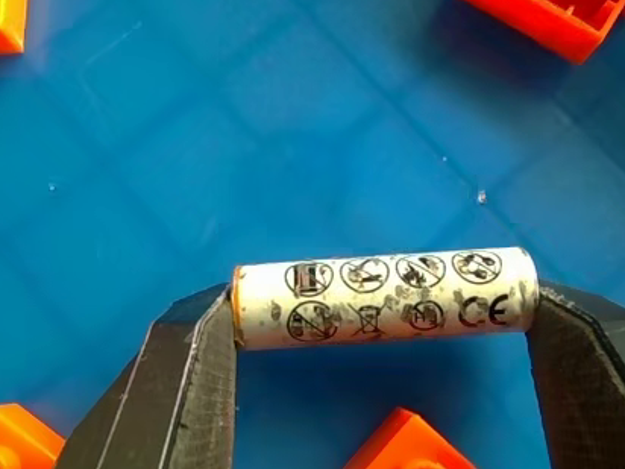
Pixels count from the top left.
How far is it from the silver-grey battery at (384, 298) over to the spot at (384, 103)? Approximately 0.042 m.
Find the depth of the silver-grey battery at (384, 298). Approximately 0.094 m.
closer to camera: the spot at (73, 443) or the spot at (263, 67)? The spot at (73, 443).
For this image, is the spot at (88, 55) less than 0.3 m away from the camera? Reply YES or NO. YES.
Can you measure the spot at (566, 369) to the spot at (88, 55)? Approximately 0.102 m.
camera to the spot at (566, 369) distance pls Approximately 0.084 m.
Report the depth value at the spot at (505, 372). Approximately 0.104 m.
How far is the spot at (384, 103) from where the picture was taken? Approximately 0.117 m.
